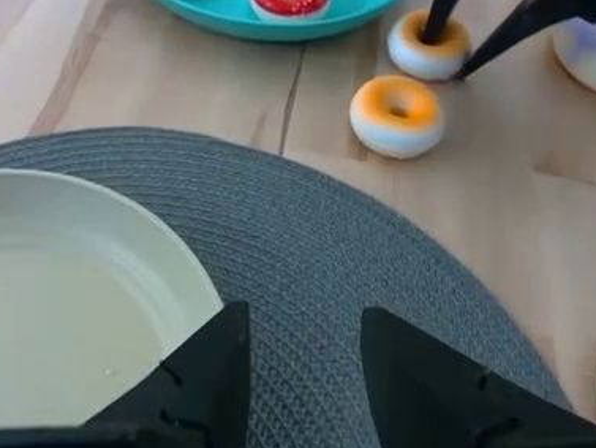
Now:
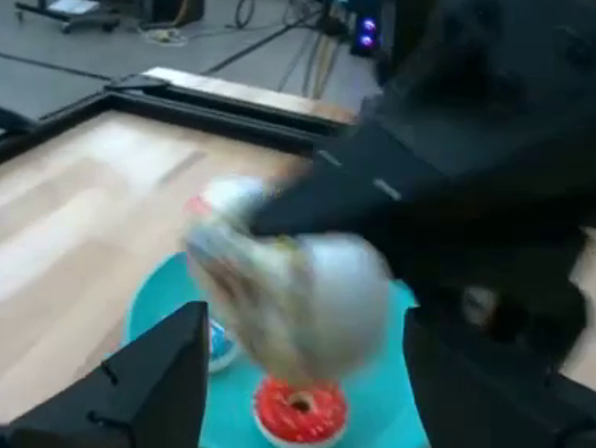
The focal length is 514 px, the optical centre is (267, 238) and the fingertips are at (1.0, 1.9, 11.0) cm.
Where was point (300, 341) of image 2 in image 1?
out of view
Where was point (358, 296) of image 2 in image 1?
out of view
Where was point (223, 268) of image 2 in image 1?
out of view
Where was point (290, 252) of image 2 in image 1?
out of view
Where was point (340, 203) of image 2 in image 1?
out of view
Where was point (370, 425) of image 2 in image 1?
out of view
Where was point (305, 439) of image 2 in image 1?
[298, 10]
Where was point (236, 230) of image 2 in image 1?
out of view
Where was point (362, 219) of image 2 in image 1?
out of view
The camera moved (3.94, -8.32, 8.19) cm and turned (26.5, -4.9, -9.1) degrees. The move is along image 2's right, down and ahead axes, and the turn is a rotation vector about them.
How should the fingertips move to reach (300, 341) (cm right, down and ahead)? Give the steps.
Same point in image 1: out of view, so can't triangulate
Depth by eye ≈ 11.4 cm
Right of the camera = (x − centre x) × depth ÷ focal length = (300 − 267) × 11.4 ÷ 514 = 0.7 cm
Down from the camera = (y − centre y) × depth ÷ focal length = (341 − 238) × 11.4 ÷ 514 = 2.3 cm
Offset = (right, down, depth) − fingertips = (0.7, 2.3, 11.4) − (1.0, 1.9, 11.0) = (-0.3, 0.4, 0.4) cm
Would closing now pinch that exact spot? yes
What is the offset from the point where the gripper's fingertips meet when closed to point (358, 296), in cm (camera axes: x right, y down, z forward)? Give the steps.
Same point in image 1: out of view, so can't triangulate
Depth by eye ≈ 11.3 cm
Right of the camera = (x − centre x) × depth ÷ focal length = (358 − 267) × 11.3 ÷ 514 = 2.0 cm
Down from the camera = (y − centre y) × depth ÷ focal length = (296 − 238) × 11.3 ÷ 514 = 1.3 cm
Offset = (right, down, depth) − fingertips = (2.0, 1.3, 11.3) − (1.0, 1.9, 11.0) = (1.0, -0.6, 0.3) cm
Would closing now pinch that exact spot? maybe
